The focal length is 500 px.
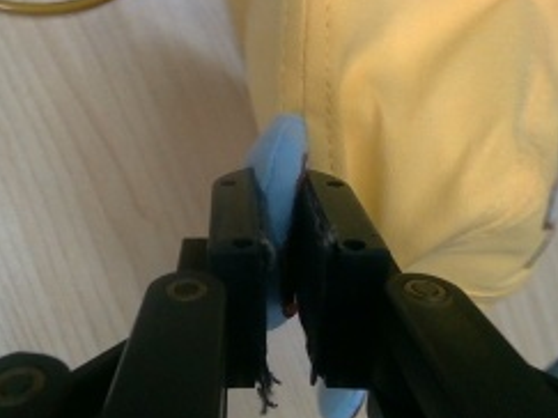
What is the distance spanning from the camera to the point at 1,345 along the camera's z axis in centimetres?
22.5

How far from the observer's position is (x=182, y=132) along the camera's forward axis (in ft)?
0.854

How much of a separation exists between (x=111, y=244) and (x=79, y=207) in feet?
0.081

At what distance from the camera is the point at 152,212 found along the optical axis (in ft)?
0.837

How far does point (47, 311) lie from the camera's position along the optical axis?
0.234m

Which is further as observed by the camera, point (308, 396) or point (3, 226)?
point (308, 396)

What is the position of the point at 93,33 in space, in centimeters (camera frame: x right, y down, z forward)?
(-9.3, -8.8, 23.7)

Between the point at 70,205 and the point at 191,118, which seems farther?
the point at 191,118

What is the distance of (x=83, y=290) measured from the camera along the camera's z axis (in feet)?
0.792

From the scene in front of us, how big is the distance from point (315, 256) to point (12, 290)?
0.196m

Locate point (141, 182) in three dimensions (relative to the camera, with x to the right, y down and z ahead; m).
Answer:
(-0.071, -0.014, 0.252)

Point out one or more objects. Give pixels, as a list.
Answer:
- yellow cap [442, 76]

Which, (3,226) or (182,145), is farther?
(182,145)

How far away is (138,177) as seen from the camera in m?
0.251

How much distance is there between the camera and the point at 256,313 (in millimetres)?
81

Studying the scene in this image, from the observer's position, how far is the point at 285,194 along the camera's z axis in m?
0.104

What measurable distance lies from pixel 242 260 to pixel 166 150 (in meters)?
0.191

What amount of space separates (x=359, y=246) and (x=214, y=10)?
0.221 metres
